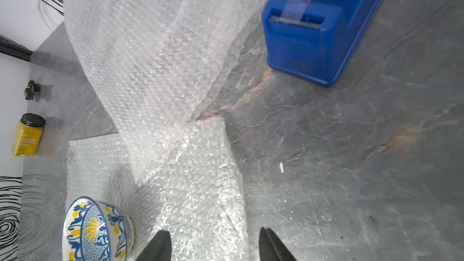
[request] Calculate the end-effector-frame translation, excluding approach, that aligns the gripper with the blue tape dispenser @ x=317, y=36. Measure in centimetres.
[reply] right: 5.8 and up: 9.3
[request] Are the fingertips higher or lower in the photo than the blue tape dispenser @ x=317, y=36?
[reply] lower
